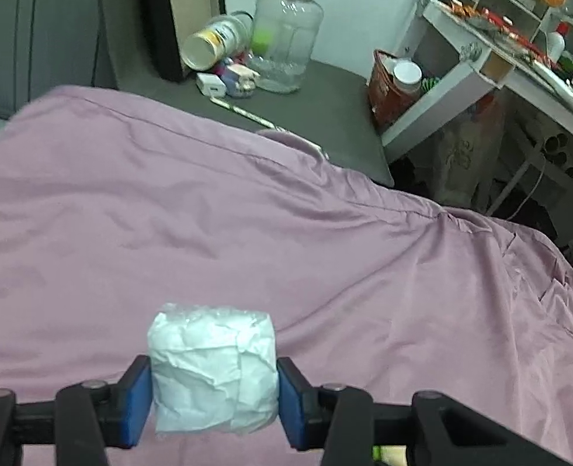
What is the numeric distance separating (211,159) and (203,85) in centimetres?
26.5

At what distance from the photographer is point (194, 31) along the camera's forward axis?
0.735 m

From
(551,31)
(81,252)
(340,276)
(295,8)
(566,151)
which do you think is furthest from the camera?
(566,151)

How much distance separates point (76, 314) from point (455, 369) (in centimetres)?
34.3

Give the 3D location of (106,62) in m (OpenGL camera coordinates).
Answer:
(-0.249, 0.251, -0.555)

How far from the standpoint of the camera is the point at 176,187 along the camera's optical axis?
1.351ft

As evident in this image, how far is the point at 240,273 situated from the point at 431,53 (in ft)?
2.298

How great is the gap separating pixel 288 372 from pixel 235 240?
0.910 feet

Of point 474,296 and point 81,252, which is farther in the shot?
point 474,296

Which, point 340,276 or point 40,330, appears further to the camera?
point 340,276

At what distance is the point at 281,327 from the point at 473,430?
0.276 m

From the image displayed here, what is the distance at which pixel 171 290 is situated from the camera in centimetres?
33.9

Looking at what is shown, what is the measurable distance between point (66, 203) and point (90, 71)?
85.4cm

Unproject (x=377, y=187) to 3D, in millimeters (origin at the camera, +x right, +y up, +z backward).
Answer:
(119, 60, -563)

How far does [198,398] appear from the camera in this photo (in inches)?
4.92

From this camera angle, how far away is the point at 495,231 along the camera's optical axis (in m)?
0.563

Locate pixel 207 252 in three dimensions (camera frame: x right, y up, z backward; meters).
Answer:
(-0.069, -0.017, -0.380)

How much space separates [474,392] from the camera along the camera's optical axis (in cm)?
37.0

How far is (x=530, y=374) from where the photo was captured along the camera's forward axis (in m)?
0.433

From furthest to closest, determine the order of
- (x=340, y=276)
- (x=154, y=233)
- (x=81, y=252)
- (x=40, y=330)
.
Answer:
(x=340, y=276)
(x=154, y=233)
(x=81, y=252)
(x=40, y=330)

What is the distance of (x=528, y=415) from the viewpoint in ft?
1.272

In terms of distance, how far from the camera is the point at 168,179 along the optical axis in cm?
41.7

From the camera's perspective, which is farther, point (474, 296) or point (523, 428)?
point (474, 296)
